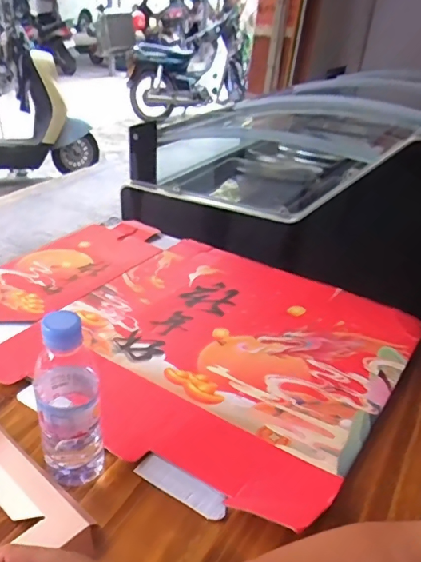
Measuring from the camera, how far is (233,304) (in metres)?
0.773

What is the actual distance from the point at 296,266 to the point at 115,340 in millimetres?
1674

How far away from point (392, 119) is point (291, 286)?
135.2 centimetres

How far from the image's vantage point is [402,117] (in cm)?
191.2

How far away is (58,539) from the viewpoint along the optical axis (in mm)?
371

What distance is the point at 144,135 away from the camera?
167.3 cm

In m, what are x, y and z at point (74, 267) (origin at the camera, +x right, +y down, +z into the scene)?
(-0.241, -0.022, 0.839)

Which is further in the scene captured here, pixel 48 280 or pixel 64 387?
pixel 48 280

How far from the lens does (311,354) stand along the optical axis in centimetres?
67.0

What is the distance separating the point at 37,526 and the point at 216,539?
16.0 cm

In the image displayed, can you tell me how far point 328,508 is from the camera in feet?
1.418

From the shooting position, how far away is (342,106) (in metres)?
2.023

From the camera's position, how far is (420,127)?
186.6cm

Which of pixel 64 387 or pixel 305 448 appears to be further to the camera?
pixel 305 448

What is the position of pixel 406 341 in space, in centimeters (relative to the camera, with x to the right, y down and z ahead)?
(27.5, 9.0, 70.9)

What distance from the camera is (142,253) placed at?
2.953 ft

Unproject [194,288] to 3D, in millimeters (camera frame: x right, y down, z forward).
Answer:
(-29, 15, 803)

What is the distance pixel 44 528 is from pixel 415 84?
8.408ft

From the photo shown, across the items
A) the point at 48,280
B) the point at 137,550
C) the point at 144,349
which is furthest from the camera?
the point at 48,280

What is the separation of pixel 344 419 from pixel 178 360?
215 millimetres

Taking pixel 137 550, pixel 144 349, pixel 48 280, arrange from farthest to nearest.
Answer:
pixel 48 280
pixel 144 349
pixel 137 550

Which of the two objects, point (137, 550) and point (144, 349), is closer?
point (137, 550)

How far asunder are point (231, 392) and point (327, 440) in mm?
124
